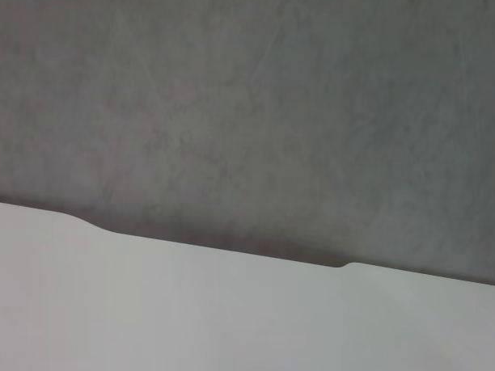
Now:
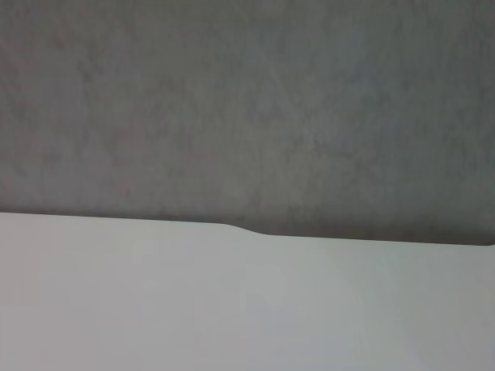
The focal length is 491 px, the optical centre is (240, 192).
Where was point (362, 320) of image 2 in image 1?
[184, 341]
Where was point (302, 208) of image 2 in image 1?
[158, 207]
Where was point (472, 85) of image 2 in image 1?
[344, 110]
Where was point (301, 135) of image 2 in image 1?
[165, 131]
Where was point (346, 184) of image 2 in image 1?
[208, 189]
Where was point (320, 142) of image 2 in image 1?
[185, 142]
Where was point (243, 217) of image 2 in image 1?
[90, 209]
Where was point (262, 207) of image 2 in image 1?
[114, 200]
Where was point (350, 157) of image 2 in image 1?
[215, 162]
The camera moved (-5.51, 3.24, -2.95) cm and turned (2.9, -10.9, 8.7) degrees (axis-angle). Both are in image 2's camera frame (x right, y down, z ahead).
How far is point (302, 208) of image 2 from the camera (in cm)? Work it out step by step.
In image 1: (158, 207)
Lens distortion: small
Corrected for the turn = (158, 207) rotated by (-2.9, 10.9, -8.7) degrees = (257, 237)
Disparity in x = 257 - 302 = -45 px
Pixels from centre = 257 - 240 = 17 px
Depth = (focal length · move right - pixels from centre · move ahead) / disparity = (491 · (-5.51) - 17 · (-2.95)) / (-45) = (-2705.41 - (-50.15)) / (-45) = -2655.26 / (-45) = 59.0 cm
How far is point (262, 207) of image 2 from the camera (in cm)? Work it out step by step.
In image 1: (114, 200)
Lens distortion: small
Corrected for the turn = (114, 200) rotated by (-2.9, 10.9, -8.7) degrees = (214, 236)
Disparity in x = 214 - 262 = -48 px
Pixels from centre = 214 - 240 = -26 px
Depth = (focal length · move right - pixels from centre · move ahead) / disparity = (491 · (-5.51) - (-26) · (-2.95)) / (-48) = (-2705.41 - 76.7) / (-48) = -2782.11 / (-48) = 58.0 cm
